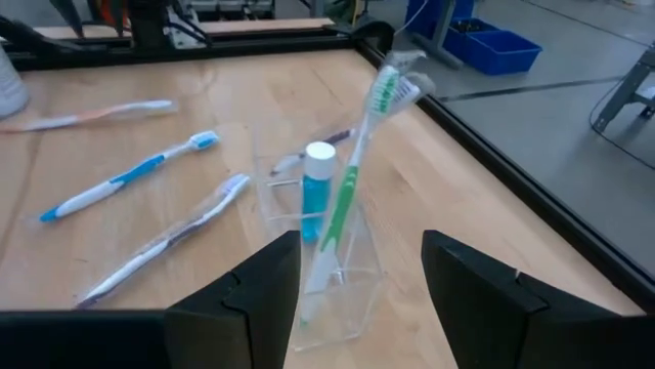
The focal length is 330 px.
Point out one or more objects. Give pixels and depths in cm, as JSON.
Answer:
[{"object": "white-capped blue tube", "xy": [318, 190], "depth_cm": 25.2}, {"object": "green toothbrush", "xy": [352, 175], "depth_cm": 21.2}]

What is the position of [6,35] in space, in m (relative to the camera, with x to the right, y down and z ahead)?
(-0.440, -0.205, 0.450)

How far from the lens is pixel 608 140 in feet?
6.939

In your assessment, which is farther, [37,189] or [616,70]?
[616,70]

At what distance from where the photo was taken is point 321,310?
10.10 inches

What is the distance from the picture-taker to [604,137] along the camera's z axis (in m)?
2.143

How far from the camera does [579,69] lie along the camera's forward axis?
297.3cm

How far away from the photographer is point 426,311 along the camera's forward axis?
0.263m

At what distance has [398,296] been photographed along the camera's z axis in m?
0.271

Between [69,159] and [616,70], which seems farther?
[616,70]

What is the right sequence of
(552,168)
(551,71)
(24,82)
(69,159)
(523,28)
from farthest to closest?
(523,28)
(551,71)
(552,168)
(24,82)
(69,159)

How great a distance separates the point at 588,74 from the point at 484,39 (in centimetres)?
99.9

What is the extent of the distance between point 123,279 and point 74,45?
1.437ft

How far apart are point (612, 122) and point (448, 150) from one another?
2649 millimetres

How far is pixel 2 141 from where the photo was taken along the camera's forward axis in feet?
1.197

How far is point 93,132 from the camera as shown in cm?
39.2

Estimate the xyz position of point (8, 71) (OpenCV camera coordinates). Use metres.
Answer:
(-0.381, -0.136, 0.392)

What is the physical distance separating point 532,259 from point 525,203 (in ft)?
0.265
